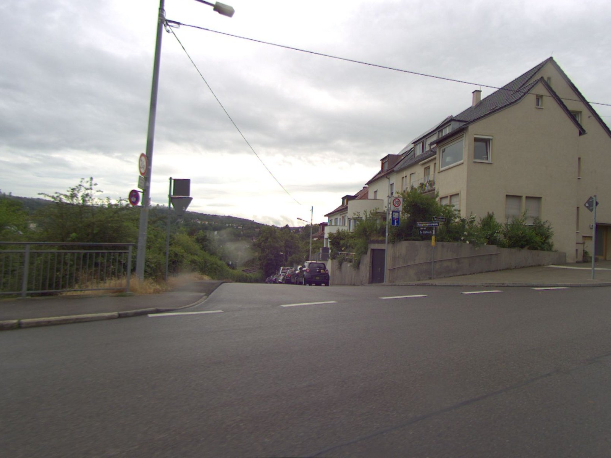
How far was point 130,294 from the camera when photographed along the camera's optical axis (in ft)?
28.7

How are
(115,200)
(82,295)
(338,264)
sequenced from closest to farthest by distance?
(82,295) → (115,200) → (338,264)

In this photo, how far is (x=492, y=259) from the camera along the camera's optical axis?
17.6 metres

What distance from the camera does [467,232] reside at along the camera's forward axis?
17485 mm

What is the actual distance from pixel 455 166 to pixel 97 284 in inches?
735

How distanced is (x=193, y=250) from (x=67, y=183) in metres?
14.4

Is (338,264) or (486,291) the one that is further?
(338,264)

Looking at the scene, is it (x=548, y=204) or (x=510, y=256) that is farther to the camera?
(x=548, y=204)

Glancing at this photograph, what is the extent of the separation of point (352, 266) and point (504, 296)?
53.5 feet

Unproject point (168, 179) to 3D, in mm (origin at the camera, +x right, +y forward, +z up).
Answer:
(-4788, 13048, 1661)

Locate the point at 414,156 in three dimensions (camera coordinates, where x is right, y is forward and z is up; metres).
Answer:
(8.48, 29.51, 5.42)

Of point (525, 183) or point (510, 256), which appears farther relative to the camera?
point (525, 183)

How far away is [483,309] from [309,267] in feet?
53.1

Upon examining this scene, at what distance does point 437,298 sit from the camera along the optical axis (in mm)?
9166

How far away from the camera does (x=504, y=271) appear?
15435 millimetres

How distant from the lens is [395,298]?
30.1 ft

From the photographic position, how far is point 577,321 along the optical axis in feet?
22.0

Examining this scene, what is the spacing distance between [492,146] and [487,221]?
16.1 ft

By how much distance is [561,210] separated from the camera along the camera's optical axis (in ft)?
69.6

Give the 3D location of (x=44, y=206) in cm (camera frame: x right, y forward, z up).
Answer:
(-800, 1127, 65)

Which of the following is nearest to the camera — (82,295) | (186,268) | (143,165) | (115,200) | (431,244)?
(82,295)

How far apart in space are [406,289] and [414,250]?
7.54 metres

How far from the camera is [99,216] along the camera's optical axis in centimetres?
1051
